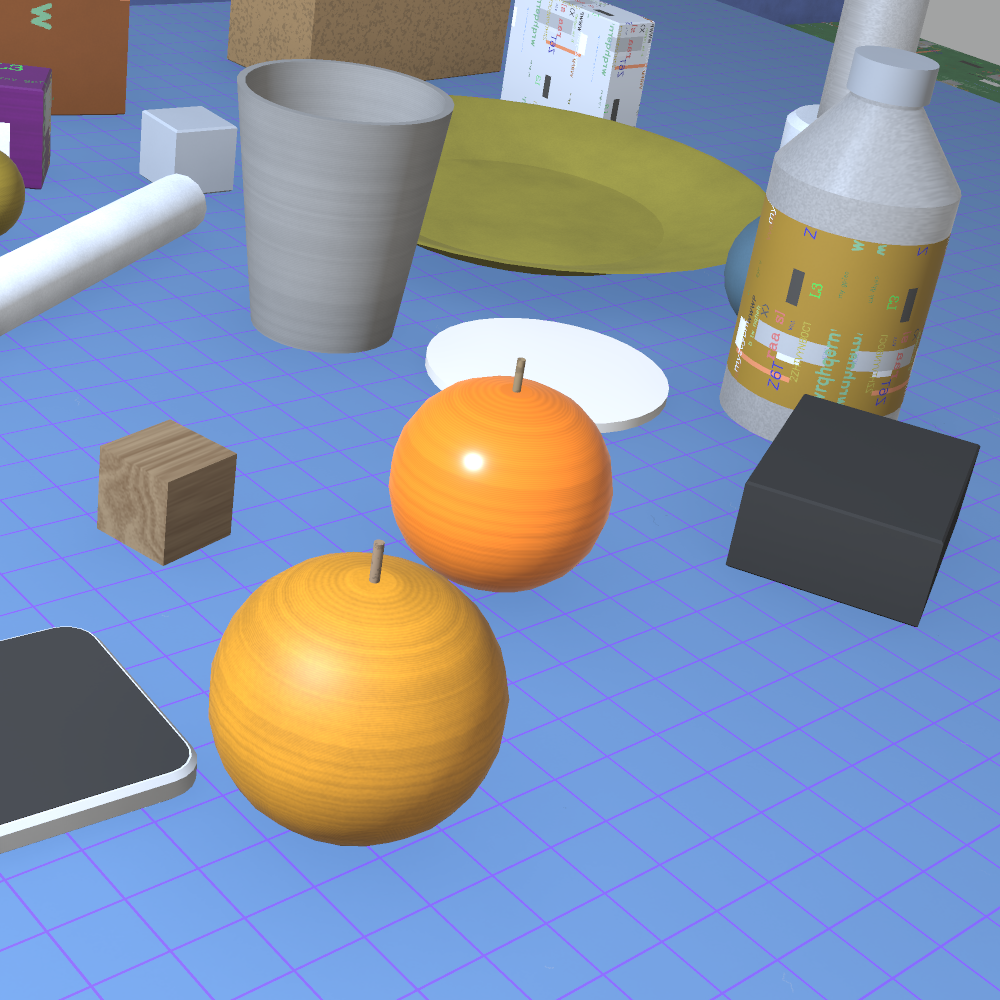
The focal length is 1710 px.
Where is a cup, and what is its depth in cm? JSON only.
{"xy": [334, 196], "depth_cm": 61.4}
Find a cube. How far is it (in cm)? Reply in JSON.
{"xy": [166, 491], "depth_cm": 49.2}
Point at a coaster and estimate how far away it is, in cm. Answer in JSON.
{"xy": [557, 363], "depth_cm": 66.6}
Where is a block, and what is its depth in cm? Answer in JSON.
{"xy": [188, 147], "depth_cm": 76.9}
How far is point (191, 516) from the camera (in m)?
0.506
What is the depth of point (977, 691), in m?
0.509
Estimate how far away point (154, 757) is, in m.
0.413
